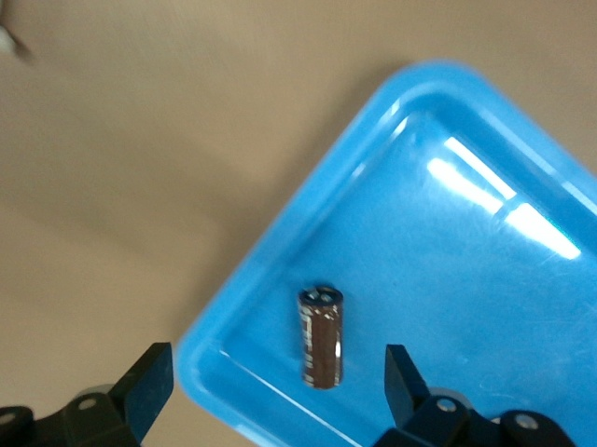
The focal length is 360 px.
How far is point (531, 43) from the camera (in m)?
0.20
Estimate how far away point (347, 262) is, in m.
0.24
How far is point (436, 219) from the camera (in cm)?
22.6
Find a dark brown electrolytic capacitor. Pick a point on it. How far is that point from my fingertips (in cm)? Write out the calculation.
Where the fingertips would meet: at (278, 363), depth ≈ 16.4 cm
Dark brown electrolytic capacitor: at (322, 338), depth ≈ 22.2 cm
Ahead = object depth - fingertip depth = 22.2 - 16.4 = 5.8 cm
Right of the fingertips ≈ 2.3 cm
Down from the fingertips ≈ 0.6 cm
Distance = sqrt(ahead^2 + right^2 + down^2) = sqrt(5.8^2 + 2.3^2 + 0.6^2) = 6.3 cm
